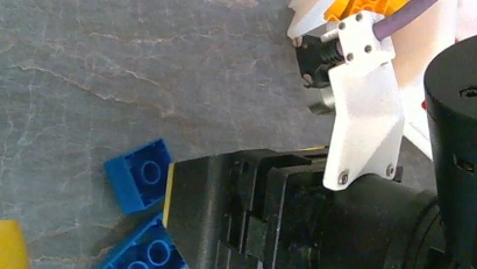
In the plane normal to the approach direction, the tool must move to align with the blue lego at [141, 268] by 5.5cm left and 12.7cm down.
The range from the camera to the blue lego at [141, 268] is 24.2cm.
